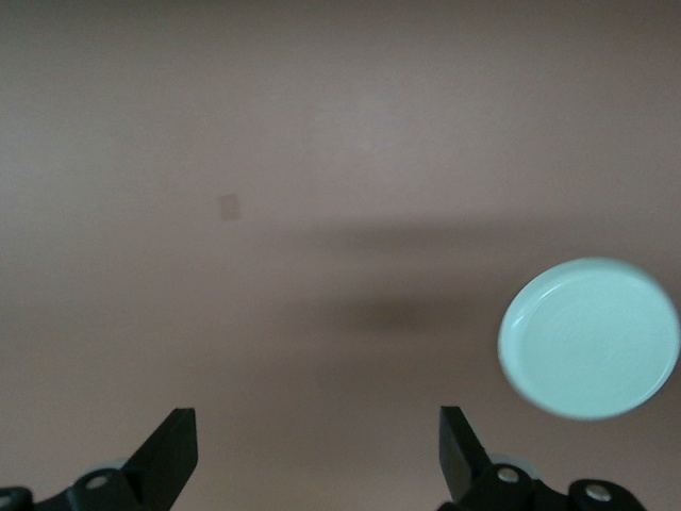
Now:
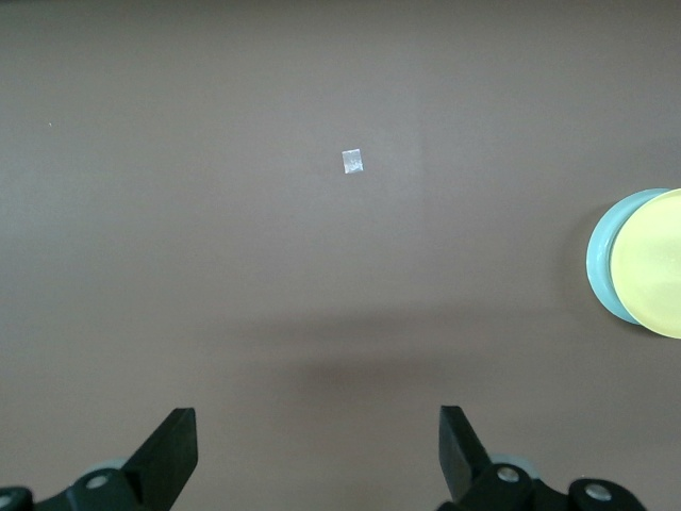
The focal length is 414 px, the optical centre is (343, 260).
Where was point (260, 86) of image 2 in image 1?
[116, 119]
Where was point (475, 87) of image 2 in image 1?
[366, 130]
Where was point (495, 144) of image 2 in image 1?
[388, 201]
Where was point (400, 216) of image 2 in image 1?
[276, 279]
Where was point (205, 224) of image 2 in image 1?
[68, 272]
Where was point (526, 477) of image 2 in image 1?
on the gripper
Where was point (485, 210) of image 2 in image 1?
[375, 278]
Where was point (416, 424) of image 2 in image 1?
[296, 496]
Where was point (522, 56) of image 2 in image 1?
[427, 93]
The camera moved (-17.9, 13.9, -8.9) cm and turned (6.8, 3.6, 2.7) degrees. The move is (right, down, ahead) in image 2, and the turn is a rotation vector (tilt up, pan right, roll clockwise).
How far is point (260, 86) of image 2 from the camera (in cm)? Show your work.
Same point in image 1: (116, 119)
Lens distortion: small
Corrected for the turn = (116, 119) rotated by (-6.8, -3.6, -2.7) degrees = (83, 179)
Disparity in x = 83 - 260 = -177 px
Pixels from centre = 83 - 343 = -260 px
Depth = (focal length * move right - pixels from centre * move ahead) / disparity = (414 * (-17.9) - (-260) * (-8.9)) / (-177) = (-7410.6 - 2314) / (-177) = -9724.6 / (-177) = 54.9 cm
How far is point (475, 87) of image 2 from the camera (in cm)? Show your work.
Same point in image 1: (366, 130)
Lens distortion: small
Corrected for the turn = (366, 130) rotated by (-6.8, -3.6, -2.7) degrees = (335, 182)
Disparity in x = 335 - 475 = -140 px
Pixels from centre = 335 - 343 = -8 px
Depth = (focal length * move right - pixels from centre * move ahead) / disparity = (414 * (-17.9) - (-8) * (-8.9)) / (-140) = (-7410.6 - 71.2) / (-140) = -7481.8 / (-140) = 53.4 cm
